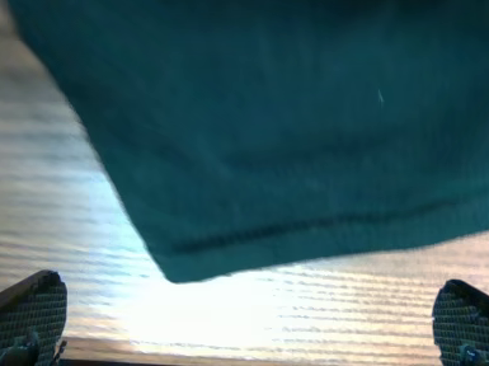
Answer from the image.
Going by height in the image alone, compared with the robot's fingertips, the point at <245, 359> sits lower.
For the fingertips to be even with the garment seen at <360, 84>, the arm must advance 21 mm.
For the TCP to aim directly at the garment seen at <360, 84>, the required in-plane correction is 25 mm right and 44 mm up.
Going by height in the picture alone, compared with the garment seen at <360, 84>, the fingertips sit lower.
